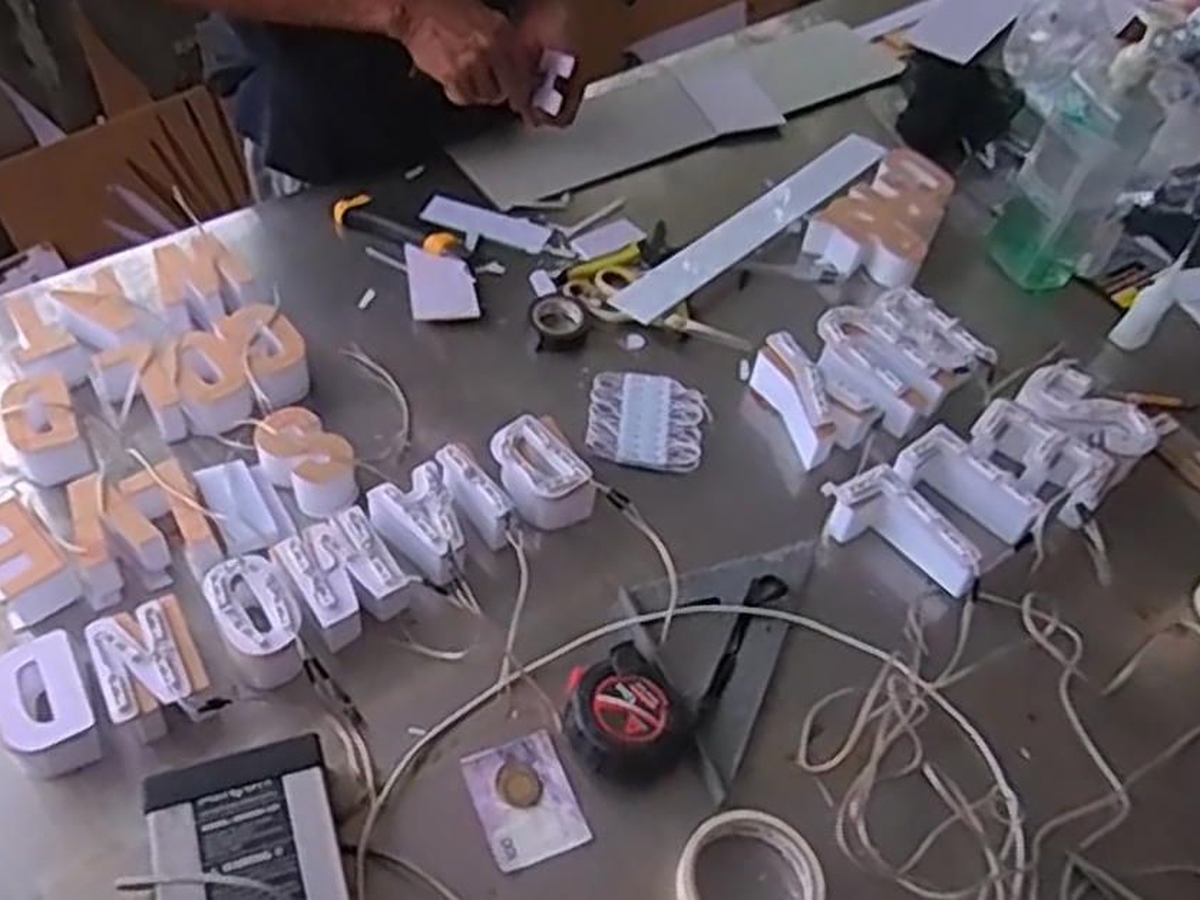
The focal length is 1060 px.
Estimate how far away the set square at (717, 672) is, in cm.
79.4
